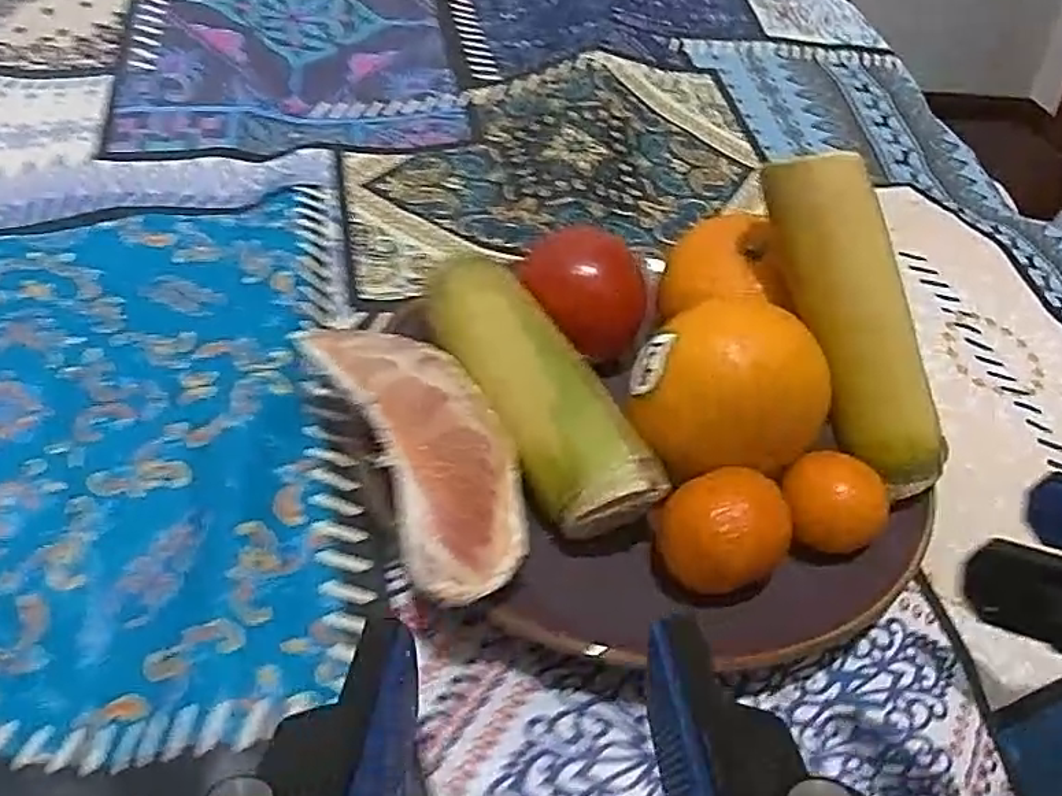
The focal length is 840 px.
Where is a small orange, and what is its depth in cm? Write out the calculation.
Location: (724, 529)
Endpoints: (659, 556), (785, 506)
Apparent span = √((785 - 659)² + (556 - 506)²) = 136 px
True span ≈ 3.7 cm
Distance from the camera = focal length × true span / apparent span = 840 × 3.7 / 136 = 22.9 cm
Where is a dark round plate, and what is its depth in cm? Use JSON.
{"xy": [587, 598], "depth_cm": 22.9}
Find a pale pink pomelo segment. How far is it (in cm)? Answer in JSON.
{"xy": [457, 487], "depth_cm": 21.5}
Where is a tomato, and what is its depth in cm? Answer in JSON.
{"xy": [587, 276], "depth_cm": 28.6}
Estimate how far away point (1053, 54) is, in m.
1.79
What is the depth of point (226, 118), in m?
0.39
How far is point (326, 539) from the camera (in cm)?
24.0
